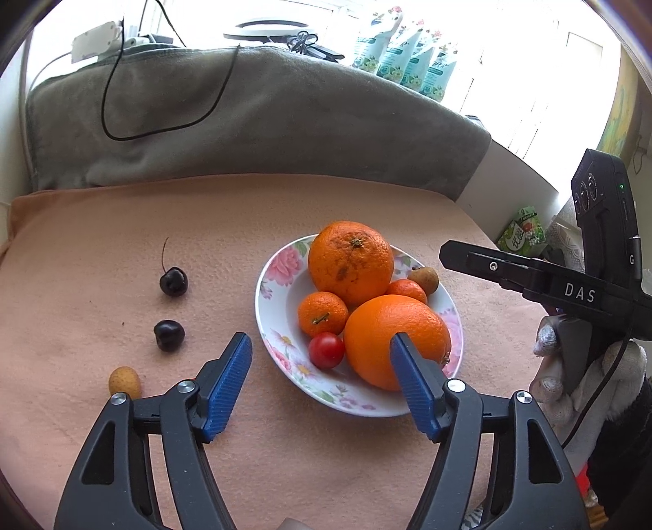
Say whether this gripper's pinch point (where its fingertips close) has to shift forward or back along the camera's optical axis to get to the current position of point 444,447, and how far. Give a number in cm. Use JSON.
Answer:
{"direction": "back", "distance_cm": 8.0}

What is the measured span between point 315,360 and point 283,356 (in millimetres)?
23

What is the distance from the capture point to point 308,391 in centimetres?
13.5

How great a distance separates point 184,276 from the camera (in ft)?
0.62

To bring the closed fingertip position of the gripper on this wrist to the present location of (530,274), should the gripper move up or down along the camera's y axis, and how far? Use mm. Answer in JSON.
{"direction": "up", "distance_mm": 33}

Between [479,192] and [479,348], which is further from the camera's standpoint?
[479,192]

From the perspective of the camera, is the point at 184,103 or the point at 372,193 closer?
the point at 184,103

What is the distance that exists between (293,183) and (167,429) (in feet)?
1.11

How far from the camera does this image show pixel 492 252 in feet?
0.40

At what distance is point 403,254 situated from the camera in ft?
0.84

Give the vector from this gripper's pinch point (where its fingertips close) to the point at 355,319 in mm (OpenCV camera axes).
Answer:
(23, -3, 32)

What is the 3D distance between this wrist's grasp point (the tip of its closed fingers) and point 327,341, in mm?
34

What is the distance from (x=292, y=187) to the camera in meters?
0.34

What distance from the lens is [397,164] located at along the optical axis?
39.4cm

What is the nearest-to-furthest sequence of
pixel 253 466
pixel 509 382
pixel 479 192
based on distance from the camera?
pixel 253 466 < pixel 509 382 < pixel 479 192

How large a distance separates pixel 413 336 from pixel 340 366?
0.201 feet

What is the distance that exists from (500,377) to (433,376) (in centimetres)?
20.6

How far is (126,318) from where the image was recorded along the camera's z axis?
16.0 centimetres

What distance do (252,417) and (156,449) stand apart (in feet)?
0.24

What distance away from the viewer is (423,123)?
33.5 centimetres

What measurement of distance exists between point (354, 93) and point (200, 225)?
0.848 feet

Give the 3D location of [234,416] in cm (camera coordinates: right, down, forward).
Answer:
(-5.7, 9.5, 13.7)

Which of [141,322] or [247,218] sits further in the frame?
[247,218]

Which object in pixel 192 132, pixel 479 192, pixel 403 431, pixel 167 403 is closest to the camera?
pixel 167 403

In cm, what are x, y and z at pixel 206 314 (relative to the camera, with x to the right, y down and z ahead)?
(-9.4, 3.5, 18.8)

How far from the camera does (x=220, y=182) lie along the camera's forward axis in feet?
0.99

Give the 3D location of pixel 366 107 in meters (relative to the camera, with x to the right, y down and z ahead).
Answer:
(0.062, -0.229, 0.292)
